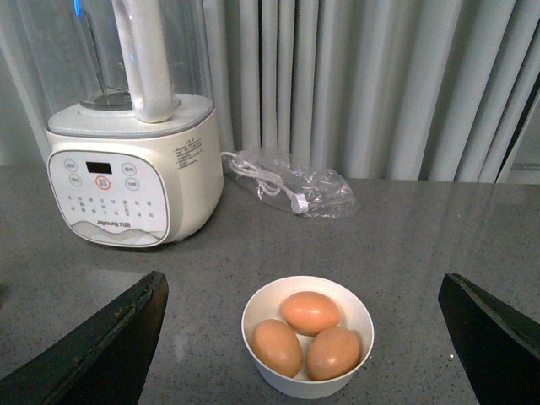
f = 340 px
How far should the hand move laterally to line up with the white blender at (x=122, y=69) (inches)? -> Left 7.3 inches
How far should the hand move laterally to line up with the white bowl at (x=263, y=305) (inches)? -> Left 0.6 inches
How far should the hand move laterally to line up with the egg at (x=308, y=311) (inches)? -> Right 1.1 inches
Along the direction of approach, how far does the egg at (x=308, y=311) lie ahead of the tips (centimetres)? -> ~15.3 centimetres
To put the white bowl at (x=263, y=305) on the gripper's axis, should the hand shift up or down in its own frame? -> Down
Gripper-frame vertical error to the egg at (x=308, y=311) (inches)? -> Down 7.0 inches
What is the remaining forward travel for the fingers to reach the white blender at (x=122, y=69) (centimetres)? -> ~35.2 centimetres
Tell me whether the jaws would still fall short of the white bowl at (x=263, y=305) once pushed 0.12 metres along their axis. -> Yes
